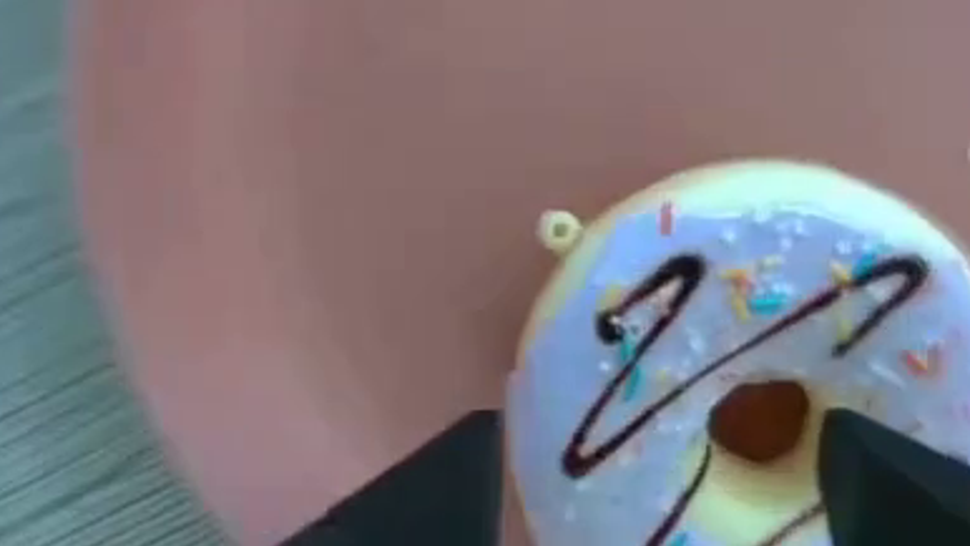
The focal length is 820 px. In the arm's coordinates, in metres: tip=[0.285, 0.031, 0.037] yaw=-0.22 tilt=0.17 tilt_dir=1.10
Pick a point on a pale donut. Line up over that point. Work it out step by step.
Pale donut: pixel (770, 434)
Where the gripper would land: (670, 426)
Gap right in the image ≈ 0.019 m
Gap up in the image ≈ -0.006 m
Image right, in the arm's axes = (cos(yaw), sin(yaw)) = (cos(-0.22), sin(-0.22)) = (0.976, -0.218)
Image up, in the arm's axes = (-sin(yaw), cos(yaw)) = (0.218, 0.976)
Move = gap right × image right + gap up × image up = 0.019 × (0.976, -0.218) + (-0.006) × (0.218, 0.976) = (0.017, -0.010) m
Goal = tip + move = (0.285, 0.031) + (0.017, -0.010) = (0.302, 0.021) m
Length of the move = √(0.017² + (-0.010)²) = 0.01972 m
Lined up before the move (within 0.02 m)? 0.01972 < 0.02, so yes
